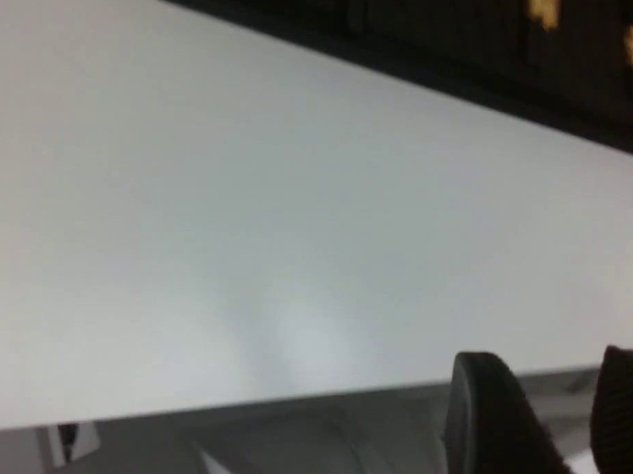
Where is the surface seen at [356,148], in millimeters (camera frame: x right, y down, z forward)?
(17, -37, 263)

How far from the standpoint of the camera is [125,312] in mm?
250

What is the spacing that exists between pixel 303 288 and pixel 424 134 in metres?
0.087

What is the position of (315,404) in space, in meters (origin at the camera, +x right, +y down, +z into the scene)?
(-0.001, 0.085, 0.312)

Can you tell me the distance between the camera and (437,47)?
10.01 inches

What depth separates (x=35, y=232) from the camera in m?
0.224

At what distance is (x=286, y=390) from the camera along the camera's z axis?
0.300m

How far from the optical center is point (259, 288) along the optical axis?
271mm

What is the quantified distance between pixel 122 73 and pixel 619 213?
0.893ft

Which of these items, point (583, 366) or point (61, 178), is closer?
point (61, 178)

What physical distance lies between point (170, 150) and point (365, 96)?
3.25 inches

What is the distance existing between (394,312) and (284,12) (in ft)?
0.506

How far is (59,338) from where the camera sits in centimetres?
24.3

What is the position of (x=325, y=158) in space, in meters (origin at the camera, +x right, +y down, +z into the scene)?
(0.004, -0.033, 0.259)

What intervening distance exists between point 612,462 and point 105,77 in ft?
0.614

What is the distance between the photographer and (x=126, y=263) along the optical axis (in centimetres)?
24.2

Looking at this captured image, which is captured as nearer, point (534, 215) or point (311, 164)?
point (311, 164)

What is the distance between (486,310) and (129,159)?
0.205 m

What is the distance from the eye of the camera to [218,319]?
0.269m

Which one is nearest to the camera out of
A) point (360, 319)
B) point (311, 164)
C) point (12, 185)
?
point (12, 185)

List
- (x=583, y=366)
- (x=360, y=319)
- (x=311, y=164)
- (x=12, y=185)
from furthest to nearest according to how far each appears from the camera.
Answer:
(x=583, y=366), (x=360, y=319), (x=311, y=164), (x=12, y=185)

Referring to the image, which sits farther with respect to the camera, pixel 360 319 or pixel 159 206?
pixel 360 319

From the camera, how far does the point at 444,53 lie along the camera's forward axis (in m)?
0.256
